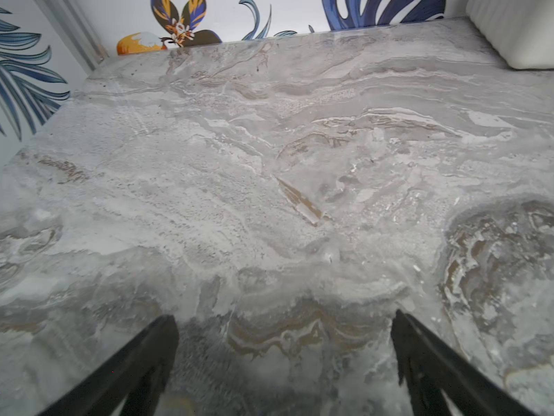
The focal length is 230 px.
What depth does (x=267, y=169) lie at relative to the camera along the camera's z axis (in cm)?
19.6

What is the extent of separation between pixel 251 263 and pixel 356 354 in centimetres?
7.4

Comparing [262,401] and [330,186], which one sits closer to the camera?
[262,401]

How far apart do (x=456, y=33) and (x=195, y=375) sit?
44.9 cm

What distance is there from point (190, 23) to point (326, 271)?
1.401 feet

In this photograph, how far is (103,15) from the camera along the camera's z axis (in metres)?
0.36

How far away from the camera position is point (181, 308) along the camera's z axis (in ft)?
0.47

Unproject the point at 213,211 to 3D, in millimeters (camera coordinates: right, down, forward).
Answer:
(-48, 2, 178)

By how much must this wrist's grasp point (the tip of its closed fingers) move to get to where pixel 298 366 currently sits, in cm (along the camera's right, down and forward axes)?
(0.7, 2.8, 2.1)

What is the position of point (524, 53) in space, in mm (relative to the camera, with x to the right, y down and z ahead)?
(250, -146, 217)

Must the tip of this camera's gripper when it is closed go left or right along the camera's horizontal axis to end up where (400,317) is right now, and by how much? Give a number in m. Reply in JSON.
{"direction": "right", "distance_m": 0.042}

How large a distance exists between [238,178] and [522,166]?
8.60 inches

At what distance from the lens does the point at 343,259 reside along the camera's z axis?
14.5 cm

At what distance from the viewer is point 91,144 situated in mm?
245

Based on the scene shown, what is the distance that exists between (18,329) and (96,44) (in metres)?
0.40

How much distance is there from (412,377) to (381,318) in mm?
40

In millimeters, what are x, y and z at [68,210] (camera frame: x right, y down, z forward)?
(-168, 2, 196)

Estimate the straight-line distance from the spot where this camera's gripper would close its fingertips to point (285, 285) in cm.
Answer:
4.4

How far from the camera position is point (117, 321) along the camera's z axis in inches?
5.60

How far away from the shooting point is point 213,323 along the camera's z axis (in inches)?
5.31

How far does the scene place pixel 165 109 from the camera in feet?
0.88

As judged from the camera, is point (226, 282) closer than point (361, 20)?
Yes

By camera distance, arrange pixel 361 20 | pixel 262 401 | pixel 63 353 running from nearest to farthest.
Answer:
1. pixel 262 401
2. pixel 63 353
3. pixel 361 20

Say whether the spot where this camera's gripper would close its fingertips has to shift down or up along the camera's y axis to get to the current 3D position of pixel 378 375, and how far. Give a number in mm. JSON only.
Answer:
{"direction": "down", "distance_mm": 28}

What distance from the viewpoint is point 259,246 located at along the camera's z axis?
0.16 m

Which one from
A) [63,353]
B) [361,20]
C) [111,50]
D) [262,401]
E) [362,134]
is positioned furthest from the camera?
[111,50]

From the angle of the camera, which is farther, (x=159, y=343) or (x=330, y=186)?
(x=330, y=186)
